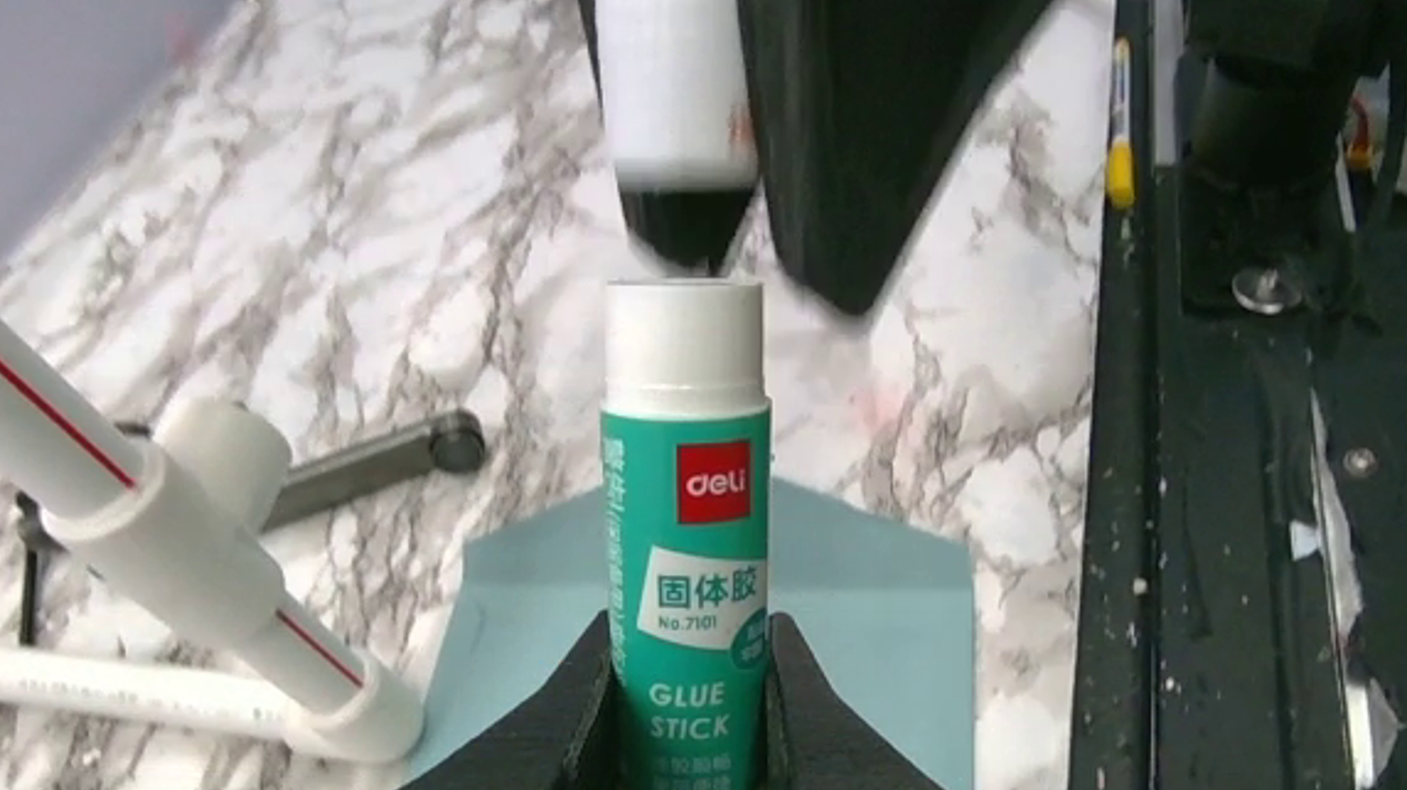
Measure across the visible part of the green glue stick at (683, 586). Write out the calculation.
Real size ≈ 1.8 cm
Endpoints: (611, 586), (766, 586)
Size in pixels = 766 - 611 = 155 px
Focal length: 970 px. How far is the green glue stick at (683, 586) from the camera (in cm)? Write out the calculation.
Depth = focal length · real size / size in pixels = 970 · 1.8 / 155 = 11.3 cm
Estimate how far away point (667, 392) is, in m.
0.102
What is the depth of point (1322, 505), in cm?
37.3
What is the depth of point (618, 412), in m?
0.105
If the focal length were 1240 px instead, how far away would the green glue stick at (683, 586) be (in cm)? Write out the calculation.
Depth = focal length · real size / size in pixels = 1240 · 1.8 / 155 = 14.4 cm
